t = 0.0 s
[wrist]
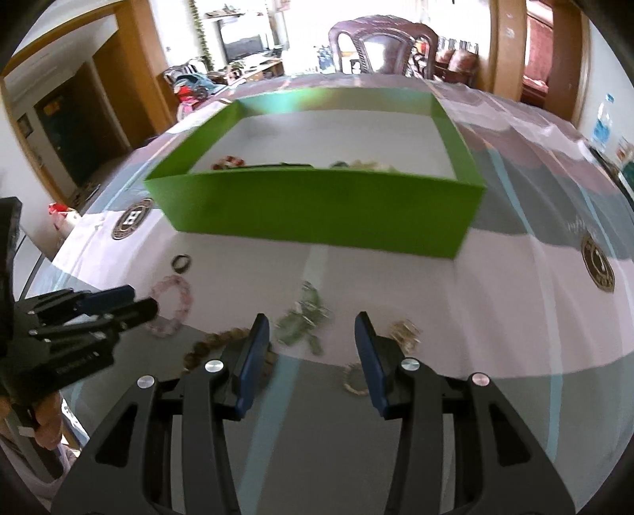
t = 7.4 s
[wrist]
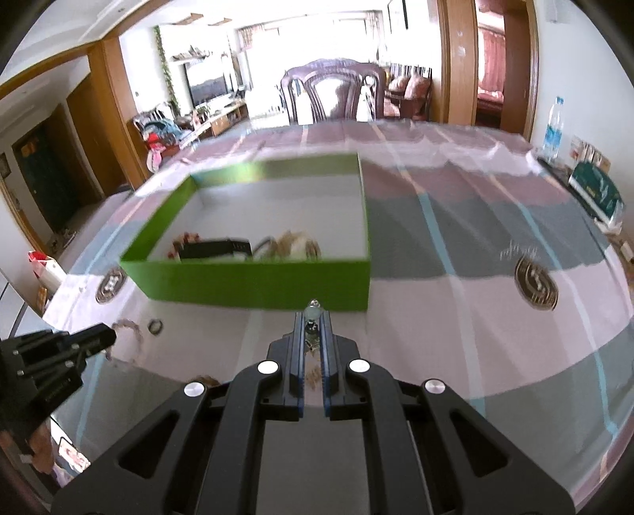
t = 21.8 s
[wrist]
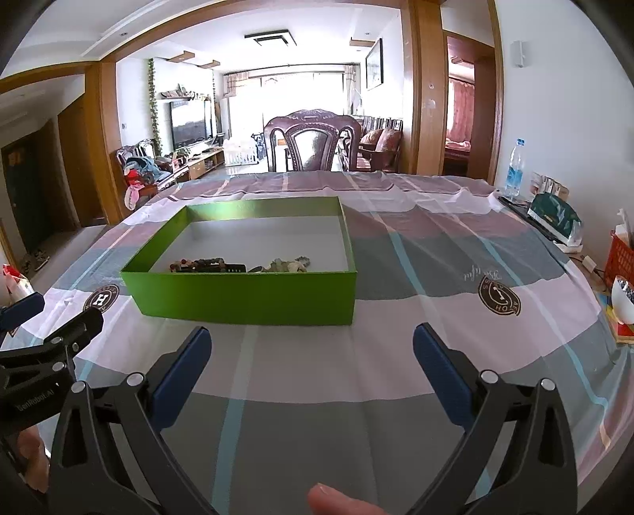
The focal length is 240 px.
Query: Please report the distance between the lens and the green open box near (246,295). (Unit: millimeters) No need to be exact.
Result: Maybe 236 mm.
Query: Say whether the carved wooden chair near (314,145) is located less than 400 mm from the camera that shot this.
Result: no
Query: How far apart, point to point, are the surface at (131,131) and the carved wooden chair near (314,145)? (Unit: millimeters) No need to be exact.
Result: 3264 mm or so.
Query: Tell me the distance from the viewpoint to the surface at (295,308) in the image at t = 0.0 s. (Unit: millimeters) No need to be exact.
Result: I'd estimate 169 mm.
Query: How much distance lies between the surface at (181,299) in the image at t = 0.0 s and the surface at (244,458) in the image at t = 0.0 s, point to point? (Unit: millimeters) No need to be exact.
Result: That's roughly 137 mm.
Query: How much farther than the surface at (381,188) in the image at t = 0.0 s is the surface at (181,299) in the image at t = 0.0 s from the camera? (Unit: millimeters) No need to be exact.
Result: That's about 47 mm.
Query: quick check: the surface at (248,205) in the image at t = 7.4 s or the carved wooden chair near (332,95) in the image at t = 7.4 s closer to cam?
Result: The surface at (248,205) in the image at t = 7.4 s.
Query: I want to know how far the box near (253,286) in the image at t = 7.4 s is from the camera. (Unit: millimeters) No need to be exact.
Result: 213 mm.
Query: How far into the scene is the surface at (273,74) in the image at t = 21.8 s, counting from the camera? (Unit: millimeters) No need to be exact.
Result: Somewhere near 4575 mm.
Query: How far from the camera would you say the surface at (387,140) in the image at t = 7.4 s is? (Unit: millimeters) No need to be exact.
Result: Estimated at 540 mm.
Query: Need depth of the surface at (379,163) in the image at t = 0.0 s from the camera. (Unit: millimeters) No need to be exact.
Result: 256 mm or so.
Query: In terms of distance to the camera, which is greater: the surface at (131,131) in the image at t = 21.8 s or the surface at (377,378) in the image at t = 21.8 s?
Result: My answer is the surface at (131,131) in the image at t = 21.8 s.
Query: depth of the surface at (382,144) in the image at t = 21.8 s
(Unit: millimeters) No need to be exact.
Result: It's about 2541 mm away.
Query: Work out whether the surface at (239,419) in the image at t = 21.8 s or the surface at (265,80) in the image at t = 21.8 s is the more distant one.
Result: That's the surface at (265,80) in the image at t = 21.8 s.
